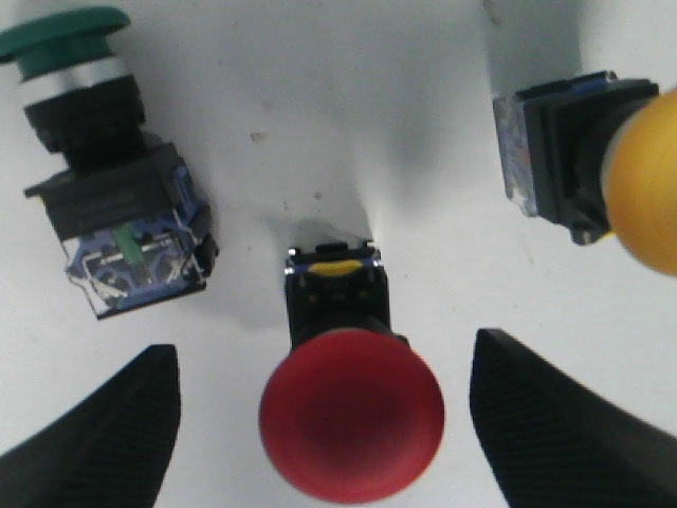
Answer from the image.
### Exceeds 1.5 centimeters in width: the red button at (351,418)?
yes

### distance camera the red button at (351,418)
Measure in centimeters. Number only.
10.3

